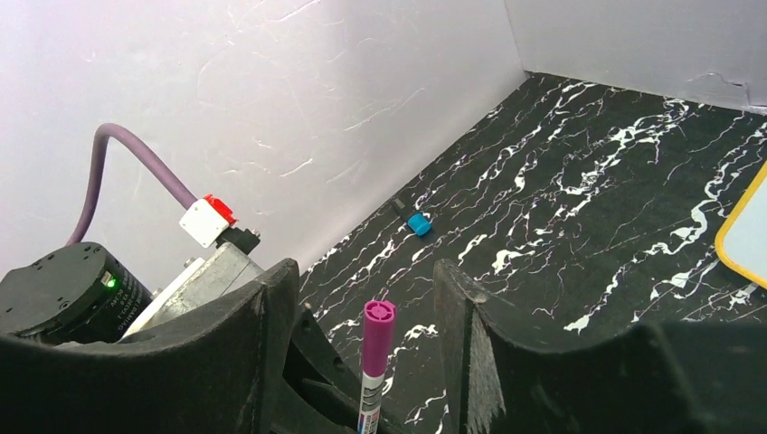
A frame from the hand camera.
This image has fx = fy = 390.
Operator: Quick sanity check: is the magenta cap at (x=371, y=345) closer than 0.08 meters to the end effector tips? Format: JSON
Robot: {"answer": true}
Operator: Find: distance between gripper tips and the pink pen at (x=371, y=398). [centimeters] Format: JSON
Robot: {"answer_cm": 8}
